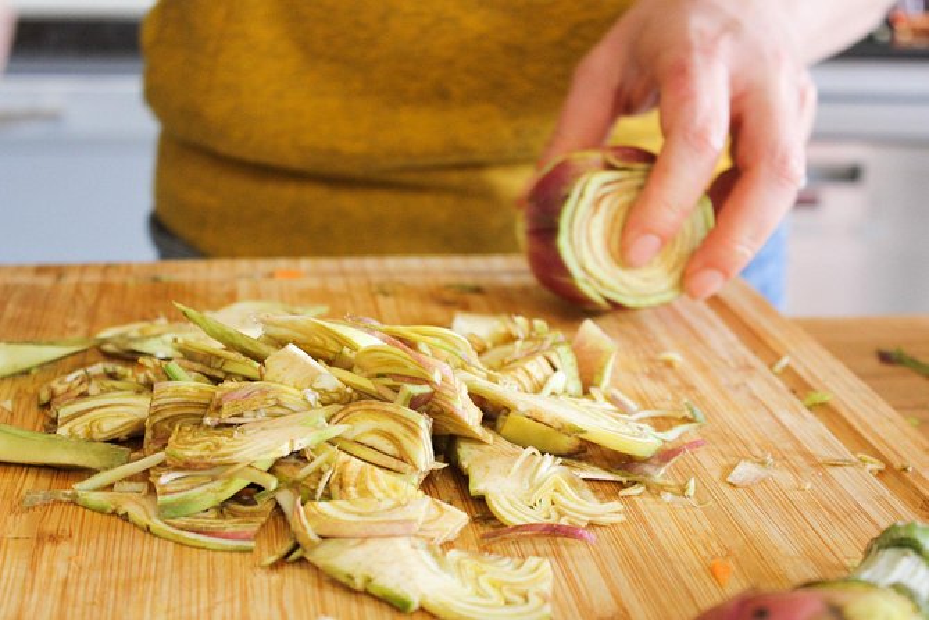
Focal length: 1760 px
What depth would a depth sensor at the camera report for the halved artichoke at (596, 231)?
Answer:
About 63.5 centimeters.
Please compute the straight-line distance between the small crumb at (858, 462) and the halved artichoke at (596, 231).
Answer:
It's about 14.1 centimeters.
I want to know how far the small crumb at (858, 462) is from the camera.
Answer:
It's roughly 54.1 centimeters from the lens.
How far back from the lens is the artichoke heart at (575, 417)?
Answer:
It's roughly 53.3 centimeters from the lens.
